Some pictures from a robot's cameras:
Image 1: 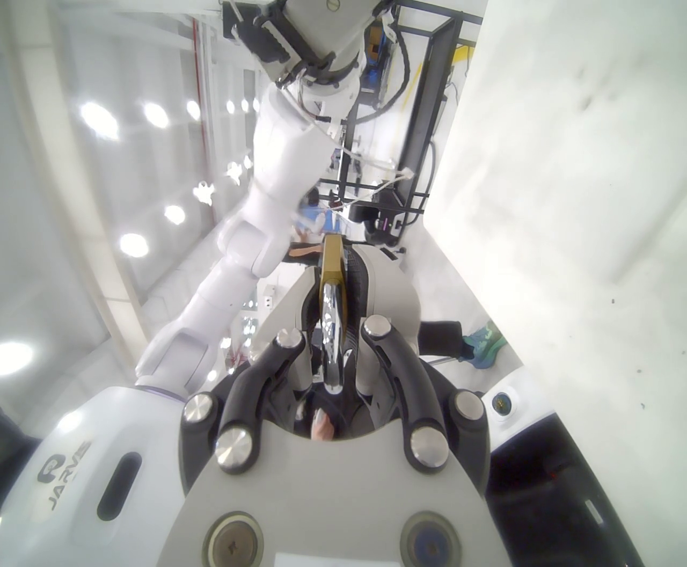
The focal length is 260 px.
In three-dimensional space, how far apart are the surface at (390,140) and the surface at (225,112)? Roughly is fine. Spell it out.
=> Three hundred thirty centimetres.
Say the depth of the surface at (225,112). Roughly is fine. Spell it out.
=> Four hundred seventy-six centimetres.
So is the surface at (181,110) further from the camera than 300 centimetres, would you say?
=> Yep.
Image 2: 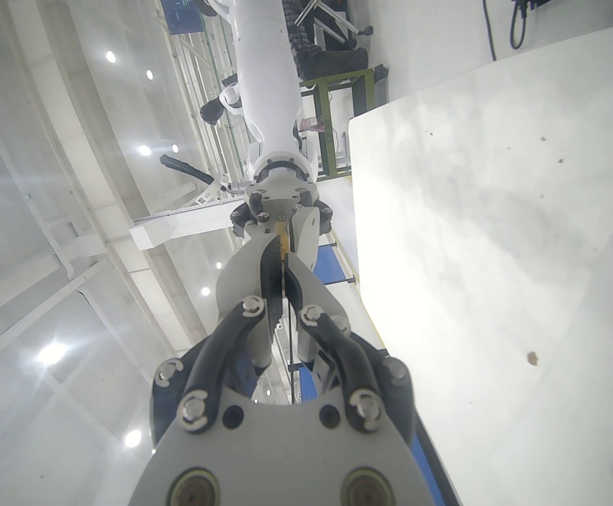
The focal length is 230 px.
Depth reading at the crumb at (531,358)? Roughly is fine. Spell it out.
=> Nineteen centimetres.
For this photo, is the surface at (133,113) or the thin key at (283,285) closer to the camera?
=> The thin key at (283,285).
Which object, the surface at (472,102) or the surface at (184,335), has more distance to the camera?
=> The surface at (184,335).
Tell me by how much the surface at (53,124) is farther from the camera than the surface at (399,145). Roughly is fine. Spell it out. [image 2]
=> Two hundred thirty centimetres.
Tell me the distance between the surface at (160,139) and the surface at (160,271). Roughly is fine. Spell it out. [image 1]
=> Two hundred two centimetres.
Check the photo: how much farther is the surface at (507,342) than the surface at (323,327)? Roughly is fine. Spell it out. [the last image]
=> Thirteen centimetres.
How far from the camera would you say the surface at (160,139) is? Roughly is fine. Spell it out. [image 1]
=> Three hundred seventy-one centimetres.
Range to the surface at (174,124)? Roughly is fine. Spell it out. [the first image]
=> Three hundred ninety-one centimetres.
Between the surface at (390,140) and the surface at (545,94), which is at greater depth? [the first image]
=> The surface at (390,140).
